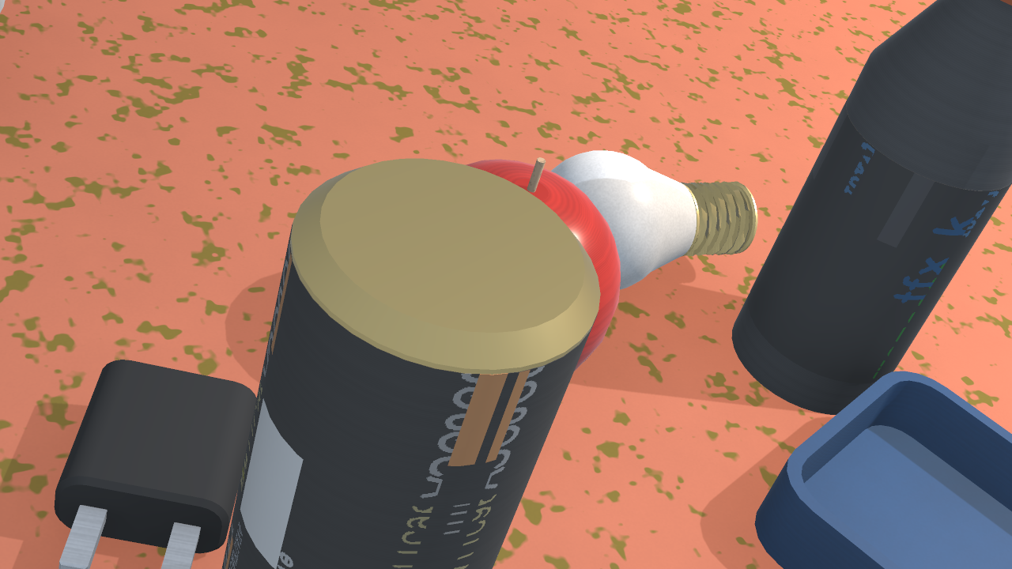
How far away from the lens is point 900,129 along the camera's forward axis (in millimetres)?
360

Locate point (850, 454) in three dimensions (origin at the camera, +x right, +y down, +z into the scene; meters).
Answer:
(0.108, 0.053, 0.402)

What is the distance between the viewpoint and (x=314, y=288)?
200 mm

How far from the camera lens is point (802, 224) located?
397 millimetres

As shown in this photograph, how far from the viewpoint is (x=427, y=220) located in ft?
0.704

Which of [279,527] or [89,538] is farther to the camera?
[89,538]

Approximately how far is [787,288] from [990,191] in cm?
6.8

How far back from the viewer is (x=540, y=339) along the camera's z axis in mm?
201

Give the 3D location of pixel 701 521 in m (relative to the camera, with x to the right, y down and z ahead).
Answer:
(0.056, 0.068, 0.368)

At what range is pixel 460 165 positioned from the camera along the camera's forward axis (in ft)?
0.754

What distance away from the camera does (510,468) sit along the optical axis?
0.219 meters

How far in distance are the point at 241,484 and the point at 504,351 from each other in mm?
73

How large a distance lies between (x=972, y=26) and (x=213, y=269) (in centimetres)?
23.0

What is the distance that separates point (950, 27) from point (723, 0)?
0.307 metres

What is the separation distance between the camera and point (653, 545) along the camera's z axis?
356 millimetres

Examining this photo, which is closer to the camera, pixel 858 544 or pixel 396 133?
pixel 858 544

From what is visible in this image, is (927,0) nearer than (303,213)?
No
